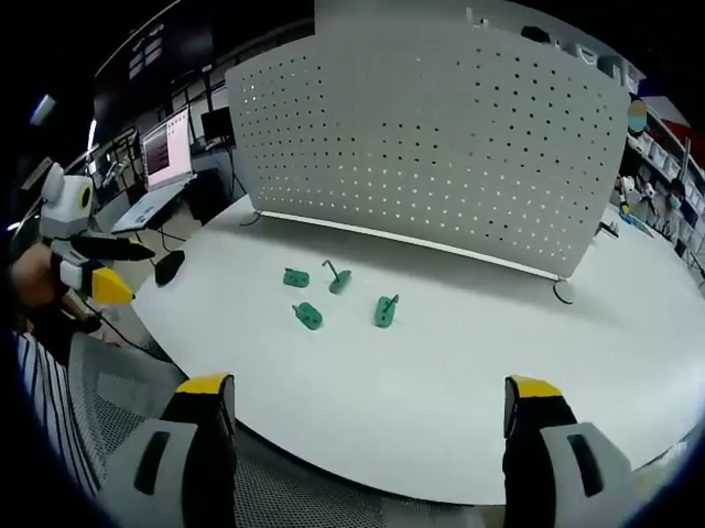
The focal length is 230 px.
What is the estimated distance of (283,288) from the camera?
1.132 feet

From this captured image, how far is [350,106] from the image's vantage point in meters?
0.29

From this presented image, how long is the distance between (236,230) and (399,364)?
465 mm

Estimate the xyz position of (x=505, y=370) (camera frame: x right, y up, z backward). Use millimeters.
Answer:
(168, -122, -229)

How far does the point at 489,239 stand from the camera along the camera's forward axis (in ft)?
1.14

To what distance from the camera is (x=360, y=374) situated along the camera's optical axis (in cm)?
24.3

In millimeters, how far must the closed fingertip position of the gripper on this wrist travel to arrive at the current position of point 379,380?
128

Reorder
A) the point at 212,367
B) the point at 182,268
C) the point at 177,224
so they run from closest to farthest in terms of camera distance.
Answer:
the point at 212,367 → the point at 182,268 → the point at 177,224

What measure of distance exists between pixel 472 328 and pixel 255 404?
0.28 metres

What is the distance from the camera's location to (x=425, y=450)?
0.17 m

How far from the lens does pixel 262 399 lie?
0.710 feet

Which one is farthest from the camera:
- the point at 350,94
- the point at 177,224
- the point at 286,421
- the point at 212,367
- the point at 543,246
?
the point at 177,224

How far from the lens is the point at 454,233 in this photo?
369mm

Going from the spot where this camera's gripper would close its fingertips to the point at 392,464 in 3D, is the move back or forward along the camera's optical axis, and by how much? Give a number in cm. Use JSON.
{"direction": "forward", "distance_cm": 3.8}

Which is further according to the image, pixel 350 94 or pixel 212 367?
pixel 350 94

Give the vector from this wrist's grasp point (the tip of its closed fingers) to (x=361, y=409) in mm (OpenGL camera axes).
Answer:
(-16, -90, -85)

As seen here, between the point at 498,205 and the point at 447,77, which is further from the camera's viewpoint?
the point at 498,205

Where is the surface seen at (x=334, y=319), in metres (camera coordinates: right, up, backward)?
(-0.043, -0.065, -0.301)

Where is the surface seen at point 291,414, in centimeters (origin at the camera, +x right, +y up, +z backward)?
(-8.1, -15.5, -20.7)

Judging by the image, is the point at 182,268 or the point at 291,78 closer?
the point at 291,78

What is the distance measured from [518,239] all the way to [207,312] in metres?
0.52

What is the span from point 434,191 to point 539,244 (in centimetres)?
20.0

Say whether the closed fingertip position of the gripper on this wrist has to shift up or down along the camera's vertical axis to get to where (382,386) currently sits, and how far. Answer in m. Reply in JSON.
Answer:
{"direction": "down", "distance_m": 0.072}

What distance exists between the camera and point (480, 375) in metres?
0.23

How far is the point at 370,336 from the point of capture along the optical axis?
0.28 meters

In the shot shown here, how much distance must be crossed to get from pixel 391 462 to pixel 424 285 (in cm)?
24.6

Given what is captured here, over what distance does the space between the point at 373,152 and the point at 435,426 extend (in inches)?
14.73
